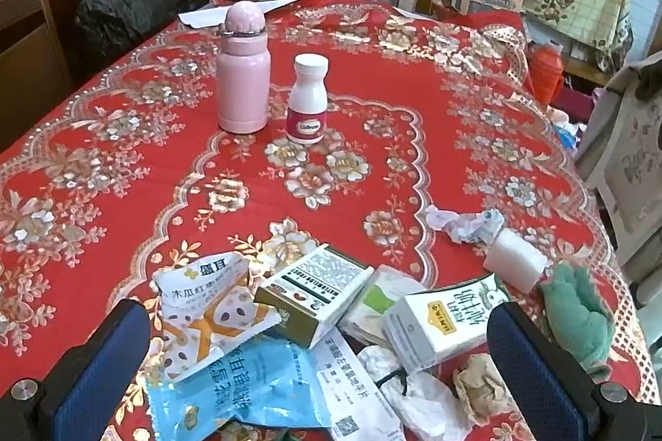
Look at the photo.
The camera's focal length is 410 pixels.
If the camera fired its flash, would the blue wrapper catch less of that light than the white bottle at pixel x=308, y=100?
no

If a grayscale depth render shows close things white and distant things black, which would be whiter, the blue wrapper or the white bottle at pixel x=308, y=100?
the blue wrapper

